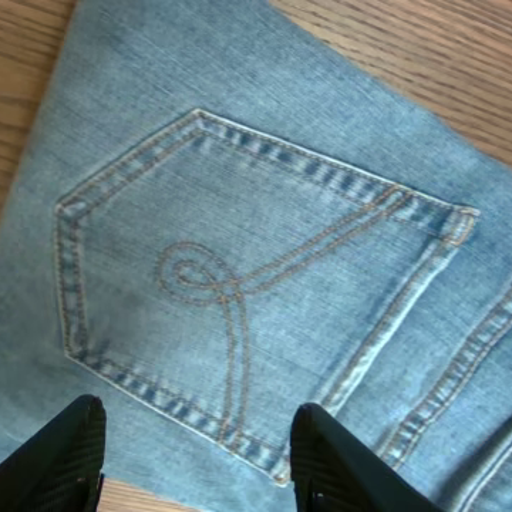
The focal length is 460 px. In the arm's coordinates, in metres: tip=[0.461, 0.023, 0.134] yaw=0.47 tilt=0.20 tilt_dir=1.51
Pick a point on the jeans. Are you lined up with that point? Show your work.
Jeans: pixel (268, 253)
Going straight down, the gripper lands at: (173, 257)
Gap right in the picture ~ 0.042 m
Gap up in the picture ~ 0.002 m
Picture right, in the arm's axes = (cos(yaw), sin(yaw)) = (cos(0.47), sin(0.47)) = (0.892, 0.453)
Picture up, in the arm's axes = (-sin(yaw), cos(yaw)) = (-0.453, 0.892)
Move = gap right * picture right + gap up * picture up = 0.042 * (0.892, 0.453) + 0.002 * (-0.453, 0.892) = (0.037, 0.021) m
New position = tip + move = (0.461, 0.023) + (0.037, 0.021) = (0.498, 0.044) m
Distance to move = sqrt(0.037**2 + 0.021**2) = 0.043 m
Lined up (within 0.02 m)? 0.043 >= 0.02, so no
